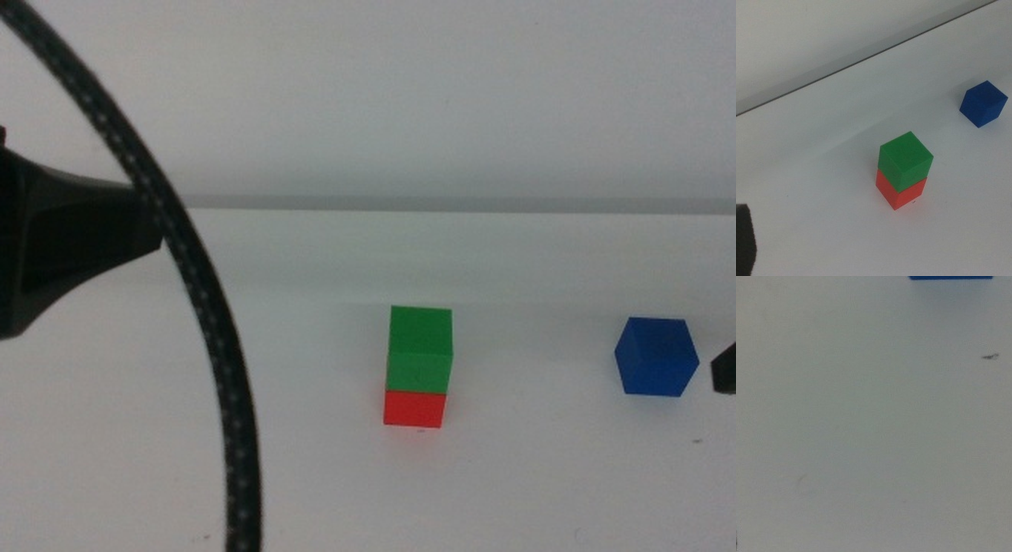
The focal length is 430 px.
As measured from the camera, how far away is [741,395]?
0.309 meters

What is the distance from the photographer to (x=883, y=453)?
0.932 feet

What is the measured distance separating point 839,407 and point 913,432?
52mm

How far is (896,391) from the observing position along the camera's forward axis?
282 mm

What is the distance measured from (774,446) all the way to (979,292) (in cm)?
17.0

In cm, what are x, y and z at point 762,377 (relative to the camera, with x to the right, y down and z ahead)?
(-7.9, -2.5, 30.4)

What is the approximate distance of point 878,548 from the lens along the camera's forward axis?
28.6cm

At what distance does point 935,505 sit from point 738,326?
185mm

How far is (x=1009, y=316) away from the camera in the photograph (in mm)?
263

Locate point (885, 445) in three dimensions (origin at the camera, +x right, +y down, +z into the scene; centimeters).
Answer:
(0.8, 2.0, 28.4)

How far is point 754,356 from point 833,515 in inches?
4.88

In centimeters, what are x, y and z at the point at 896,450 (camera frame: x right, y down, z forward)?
(1.5, 2.4, 28.2)

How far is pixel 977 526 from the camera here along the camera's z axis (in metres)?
0.271

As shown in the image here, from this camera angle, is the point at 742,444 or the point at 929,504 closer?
the point at 929,504

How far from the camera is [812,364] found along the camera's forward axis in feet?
0.968

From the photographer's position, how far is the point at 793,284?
0.974 feet

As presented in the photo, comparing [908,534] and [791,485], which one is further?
[791,485]

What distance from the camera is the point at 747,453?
309 mm

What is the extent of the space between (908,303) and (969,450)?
0.335 feet

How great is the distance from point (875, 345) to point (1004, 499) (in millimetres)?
126
